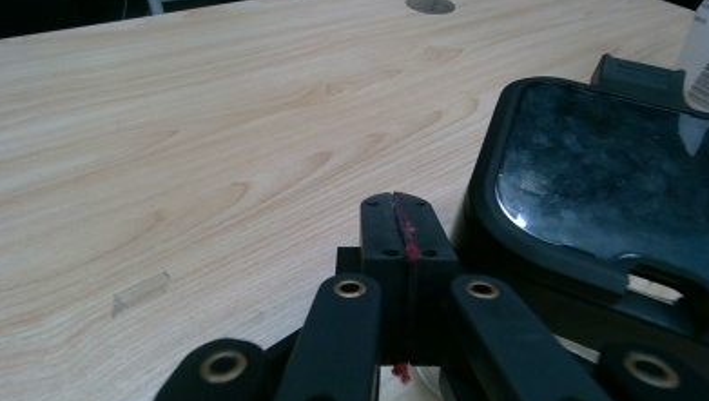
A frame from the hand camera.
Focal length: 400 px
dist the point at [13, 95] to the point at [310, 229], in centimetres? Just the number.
21.9
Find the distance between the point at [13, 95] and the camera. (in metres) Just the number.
0.246
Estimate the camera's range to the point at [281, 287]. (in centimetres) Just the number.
16.2
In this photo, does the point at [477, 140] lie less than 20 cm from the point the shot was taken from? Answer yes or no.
no
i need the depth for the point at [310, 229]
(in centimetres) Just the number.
18.4
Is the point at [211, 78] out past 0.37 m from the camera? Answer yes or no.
no
